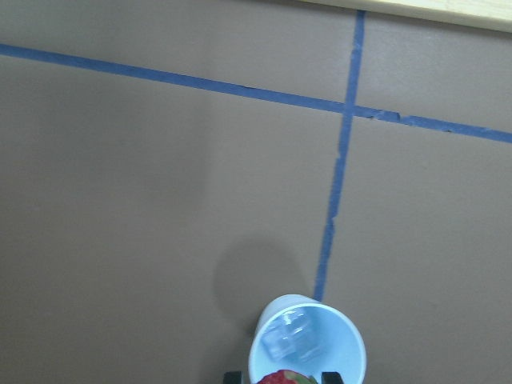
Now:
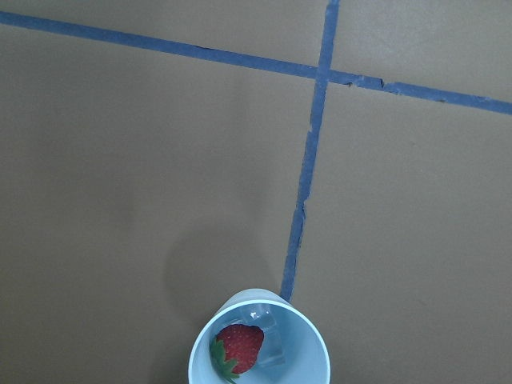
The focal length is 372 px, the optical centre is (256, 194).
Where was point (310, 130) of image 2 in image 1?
[338, 156]
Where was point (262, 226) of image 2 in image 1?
[298, 239]
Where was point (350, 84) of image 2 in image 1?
[371, 117]
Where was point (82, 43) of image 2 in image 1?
[144, 83]
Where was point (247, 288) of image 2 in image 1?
[285, 294]
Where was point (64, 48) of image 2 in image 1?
[128, 87]
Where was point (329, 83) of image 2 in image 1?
[354, 117]
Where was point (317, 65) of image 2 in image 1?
[343, 101]
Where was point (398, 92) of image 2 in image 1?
[412, 124]
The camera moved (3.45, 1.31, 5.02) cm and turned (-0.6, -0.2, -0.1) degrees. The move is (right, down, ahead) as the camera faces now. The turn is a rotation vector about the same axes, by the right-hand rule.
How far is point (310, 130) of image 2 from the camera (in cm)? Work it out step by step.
Match in image 1: (338, 156)
Lens distortion: small
Corrected for the turn = (338, 156) rotated by (0.6, 0.2, 0.1) degrees = (340, 152)
Parallax in x = 340 - 310 = 30 px
Pixels from centre = 340 - 256 = 84 px
Depth = (focal length · move right - pixels from centre · move ahead) / parallax = (372 · 3.45 - 84 · 5.02) / 30 = (1283.4 - 421.68) / 30 = 861.72 / 30 = 28.7 cm
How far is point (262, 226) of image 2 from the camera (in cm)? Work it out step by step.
Match in image 1: (298, 239)
Lens distortion: small
Corrected for the turn = (298, 239) rotated by (0.6, 0.2, 0.1) degrees = (299, 235)
Parallax in x = 299 - 262 = 37 px
Pixels from centre = 299 - 256 = 43 px
Depth = (focal length · move right - pixels from centre · move ahead) / parallax = (372 · 3.45 - 43 · 5.02) / 37 = (1283.4 - 215.86) / 37 = 1067.54 / 37 = 28.9 cm
